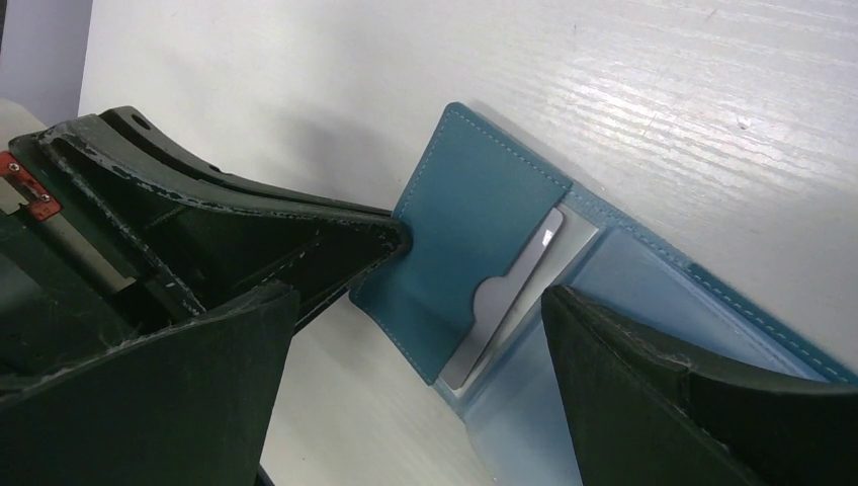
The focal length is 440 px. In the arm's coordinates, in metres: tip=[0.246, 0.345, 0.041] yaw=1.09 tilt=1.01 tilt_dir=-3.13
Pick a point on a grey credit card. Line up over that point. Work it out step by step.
Grey credit card: at (496, 294)
Spot straight below the gripper: (468, 285)
Error right in the picture: about 0.012 m
Error up in the picture: about -0.003 m
Picture right, in the arm's axes = (cos(yaw), sin(yaw)) = (cos(1.09), sin(1.09)) = (0.462, 0.887)
Picture up, in the arm's axes = (-sin(yaw), cos(yaw)) = (-0.887, 0.462)
Move = error right * picture right + error up * picture up = 0.012 * (0.462, 0.887) + (-0.003) * (-0.887, 0.462) = (0.008, 0.009) m
Target = tip + move = (0.246, 0.345) + (0.008, 0.009) = (0.254, 0.354) m
Distance to move = sqrt(0.008^2 + 0.009^2) = 0.012 m
Already lined up (within 0.02 m)? 0.012 < 0.02, so yes
